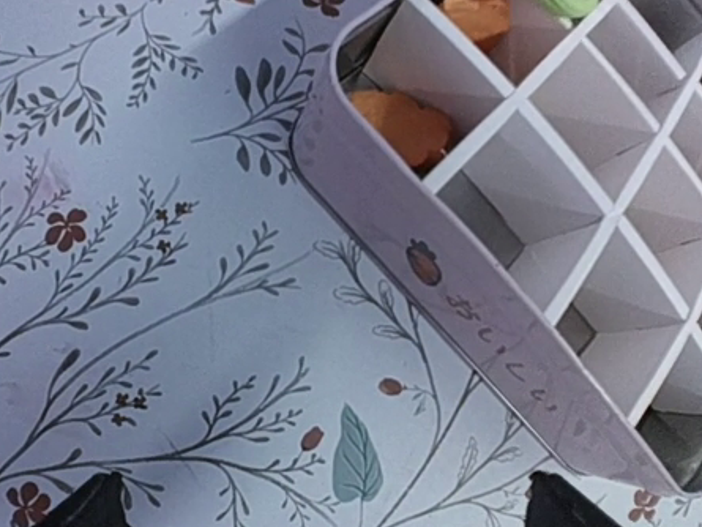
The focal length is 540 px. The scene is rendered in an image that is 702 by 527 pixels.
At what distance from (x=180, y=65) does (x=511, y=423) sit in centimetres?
17.3

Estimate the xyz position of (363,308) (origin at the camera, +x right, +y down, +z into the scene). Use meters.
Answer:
(0.004, 0.015, 0.176)

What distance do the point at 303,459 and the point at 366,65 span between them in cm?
13.4

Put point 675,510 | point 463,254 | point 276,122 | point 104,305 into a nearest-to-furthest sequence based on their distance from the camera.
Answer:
point 463,254 → point 104,305 → point 276,122 → point 675,510

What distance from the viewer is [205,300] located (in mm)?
163

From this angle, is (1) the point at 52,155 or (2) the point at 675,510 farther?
(2) the point at 675,510

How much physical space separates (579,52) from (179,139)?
137 mm

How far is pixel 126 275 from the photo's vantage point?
15.7 cm

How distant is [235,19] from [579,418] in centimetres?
17.8

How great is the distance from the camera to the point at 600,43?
186 millimetres

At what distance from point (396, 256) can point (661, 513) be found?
17.4 cm

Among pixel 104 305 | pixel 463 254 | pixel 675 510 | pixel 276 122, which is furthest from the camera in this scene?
pixel 675 510

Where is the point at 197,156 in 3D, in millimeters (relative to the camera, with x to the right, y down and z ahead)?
(-50, -35, 169)

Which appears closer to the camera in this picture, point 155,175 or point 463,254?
point 463,254

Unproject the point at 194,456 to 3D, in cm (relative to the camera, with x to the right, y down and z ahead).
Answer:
(-4.8, 6.0, 15.4)

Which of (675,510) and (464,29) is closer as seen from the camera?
(464,29)

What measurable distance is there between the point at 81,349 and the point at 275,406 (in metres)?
0.063

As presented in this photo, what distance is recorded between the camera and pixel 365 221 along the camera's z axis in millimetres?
162

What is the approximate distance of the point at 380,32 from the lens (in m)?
0.156

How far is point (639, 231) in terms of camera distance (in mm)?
194

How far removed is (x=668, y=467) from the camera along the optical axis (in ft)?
0.512

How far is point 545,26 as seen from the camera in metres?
0.160

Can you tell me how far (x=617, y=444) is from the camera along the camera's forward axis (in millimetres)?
141
